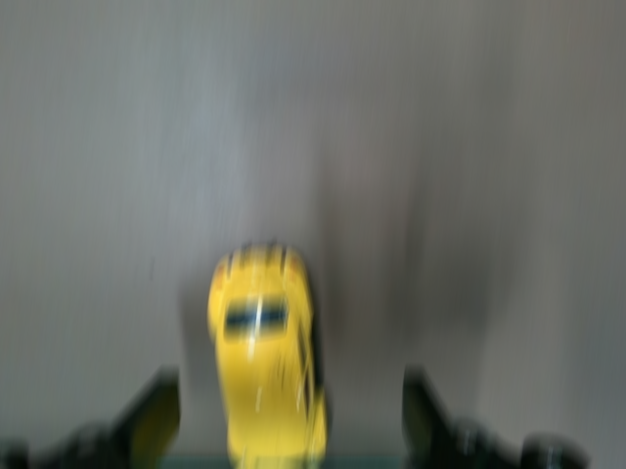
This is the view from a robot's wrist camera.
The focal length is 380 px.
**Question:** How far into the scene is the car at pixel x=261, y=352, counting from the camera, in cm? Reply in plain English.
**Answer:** In camera coordinates, the car at pixel x=261, y=352 has a depth of 14.3 centimetres.

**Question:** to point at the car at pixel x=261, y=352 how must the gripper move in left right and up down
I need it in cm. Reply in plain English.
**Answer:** In the wrist camera view, aligning the jaws with the car at pixel x=261, y=352 takes a move of 1.0 centimetres left and 2.1 centimetres up.

